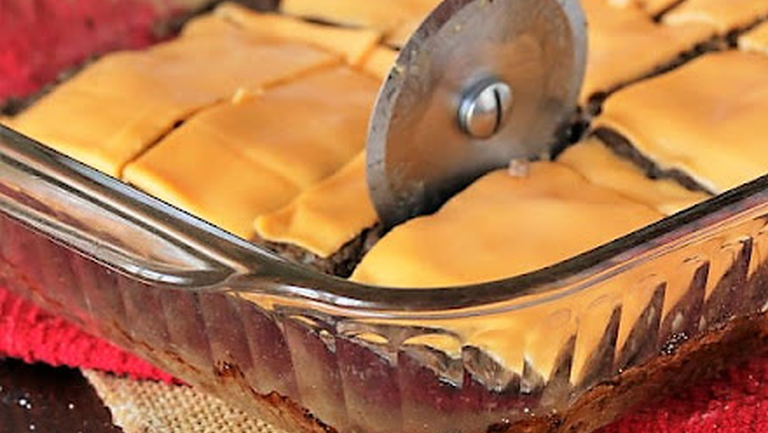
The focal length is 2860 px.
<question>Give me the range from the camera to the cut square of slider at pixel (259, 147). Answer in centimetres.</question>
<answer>I'd say 81 cm.</answer>
